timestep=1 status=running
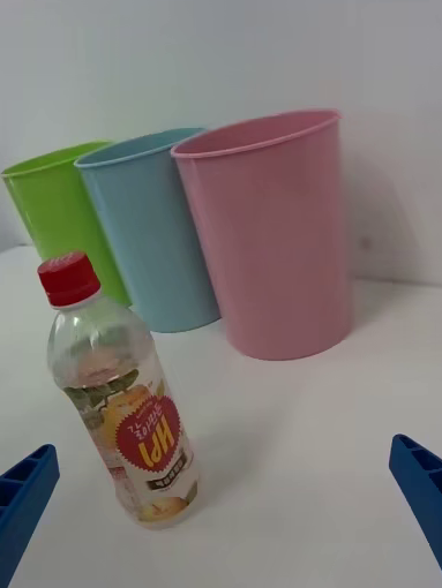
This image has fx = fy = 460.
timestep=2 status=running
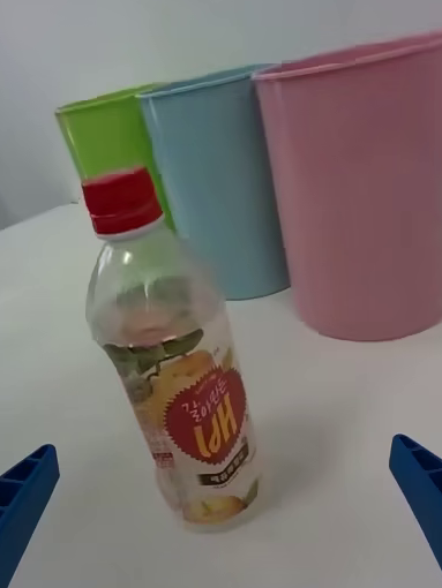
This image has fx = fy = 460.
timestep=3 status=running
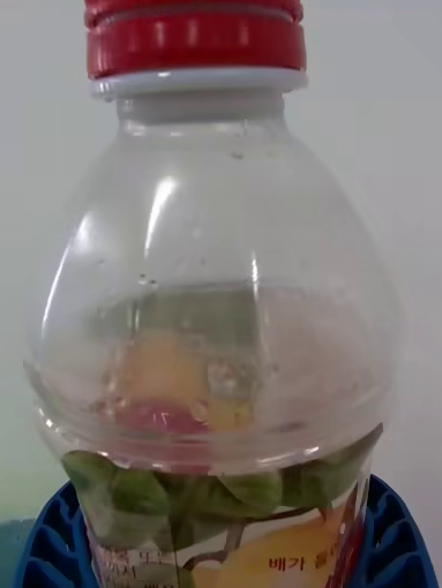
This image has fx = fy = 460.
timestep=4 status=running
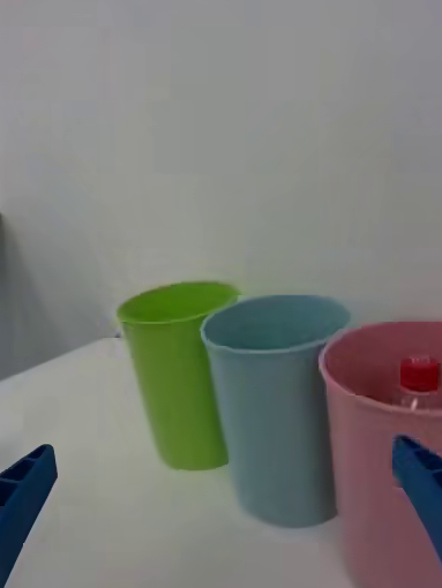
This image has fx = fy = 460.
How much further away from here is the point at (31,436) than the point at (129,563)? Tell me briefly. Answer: 11.3 inches farther.
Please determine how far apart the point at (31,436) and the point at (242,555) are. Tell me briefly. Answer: I get 18.1 inches.
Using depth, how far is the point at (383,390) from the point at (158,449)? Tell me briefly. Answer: Somewhere around 13.7 inches.
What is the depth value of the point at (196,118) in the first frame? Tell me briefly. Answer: Around 24.6 inches.
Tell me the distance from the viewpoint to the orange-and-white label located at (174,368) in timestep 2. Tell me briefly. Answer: Around 8.2 inches.
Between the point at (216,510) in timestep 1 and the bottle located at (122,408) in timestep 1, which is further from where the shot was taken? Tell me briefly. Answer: The point at (216,510) in timestep 1 is farther.
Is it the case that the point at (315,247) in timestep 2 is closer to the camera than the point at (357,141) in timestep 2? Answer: no
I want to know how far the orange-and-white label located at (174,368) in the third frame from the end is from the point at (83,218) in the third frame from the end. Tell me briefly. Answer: About 33.7 inches, straight-line.
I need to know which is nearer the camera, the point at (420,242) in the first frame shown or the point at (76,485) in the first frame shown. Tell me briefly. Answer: The point at (76,485) in the first frame shown is closer to the camera.
